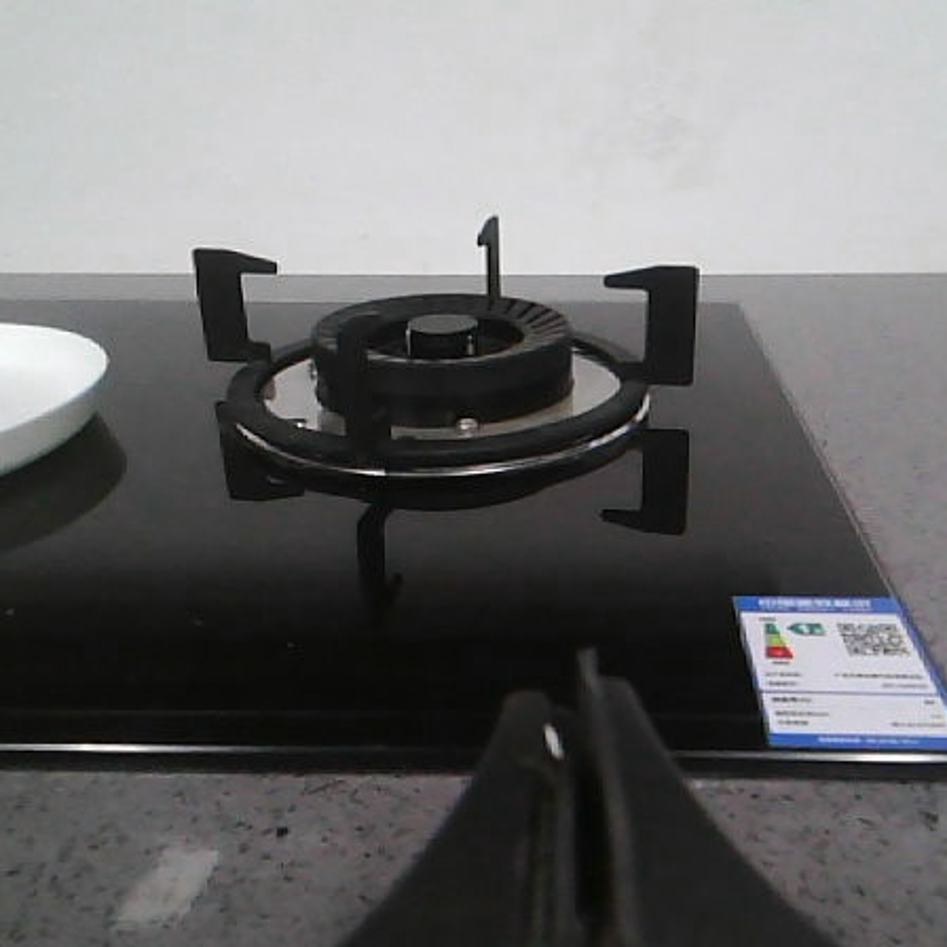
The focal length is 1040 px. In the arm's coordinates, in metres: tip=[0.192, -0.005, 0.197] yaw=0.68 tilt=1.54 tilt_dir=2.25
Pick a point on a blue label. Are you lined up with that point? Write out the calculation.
Blue label: at (848, 671)
Going straight down, the gripper lands: below the image
Offset right in the image ≈ 0.068 m
Offset up in the image ≈ 0.132 m
Image right, in the arm's axes = (cos(yaw), sin(yaw)) = (cos(0.68), sin(0.68)) = (0.778, 0.629)
Image up, in the arm's axes = (-sin(yaw), cos(yaw)) = (-0.629, 0.778)
Move = offset right · image right + offset up · image up = 0.068 · (0.778, 0.629) + 0.132 · (-0.629, 0.778) = (-0.030, 0.145) m
Target = tip + move = (0.192, -0.005) + (-0.030, 0.145) = (0.162, 0.140) m
Length of the move = √((-0.030)² + 0.145²) = 0.148 m
Lined up (within 0.02 m)? 0.148 ≥ 0.02, so no
